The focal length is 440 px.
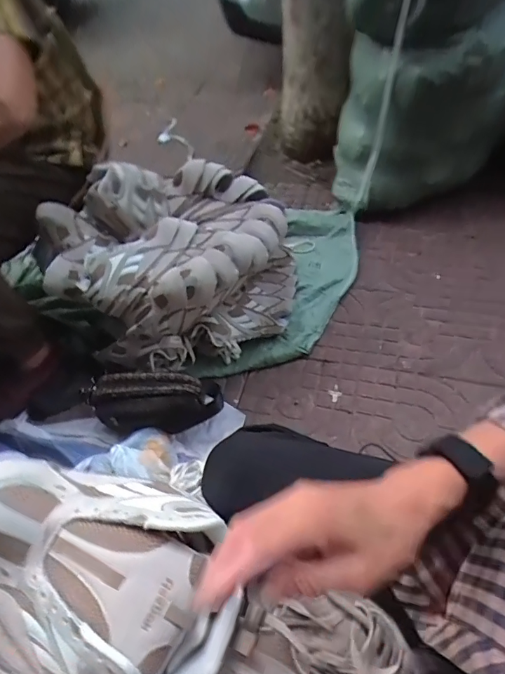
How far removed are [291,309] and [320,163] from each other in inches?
28.59

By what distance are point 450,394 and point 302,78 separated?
0.937m

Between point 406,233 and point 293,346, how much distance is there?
49.3 cm

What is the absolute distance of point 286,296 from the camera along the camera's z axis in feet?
3.525

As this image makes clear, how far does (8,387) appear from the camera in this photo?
3.555ft

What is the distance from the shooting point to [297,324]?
1066mm

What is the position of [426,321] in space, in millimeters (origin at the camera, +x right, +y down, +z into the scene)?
(414, -36, 1046)

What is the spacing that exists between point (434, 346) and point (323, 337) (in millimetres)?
250

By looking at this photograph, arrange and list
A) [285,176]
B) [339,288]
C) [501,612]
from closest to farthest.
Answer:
1. [501,612]
2. [339,288]
3. [285,176]

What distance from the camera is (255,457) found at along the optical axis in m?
0.453

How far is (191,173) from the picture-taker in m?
0.938

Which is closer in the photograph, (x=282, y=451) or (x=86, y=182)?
(x=282, y=451)

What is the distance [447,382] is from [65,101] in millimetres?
1002

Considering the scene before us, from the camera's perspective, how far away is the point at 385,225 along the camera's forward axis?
4.086 feet

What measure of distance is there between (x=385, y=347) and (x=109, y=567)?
2.651ft

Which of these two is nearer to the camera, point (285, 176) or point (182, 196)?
point (182, 196)

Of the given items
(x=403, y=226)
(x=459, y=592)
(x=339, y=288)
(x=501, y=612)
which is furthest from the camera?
(x=403, y=226)

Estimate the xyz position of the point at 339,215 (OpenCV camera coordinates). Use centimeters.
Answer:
(24.7, -34.7, 125.0)

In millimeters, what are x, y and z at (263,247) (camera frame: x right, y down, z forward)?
(21, -174, 851)

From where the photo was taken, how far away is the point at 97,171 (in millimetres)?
931

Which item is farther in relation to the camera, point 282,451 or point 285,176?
point 285,176

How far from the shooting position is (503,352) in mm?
965

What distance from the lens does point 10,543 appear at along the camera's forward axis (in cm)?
35.8
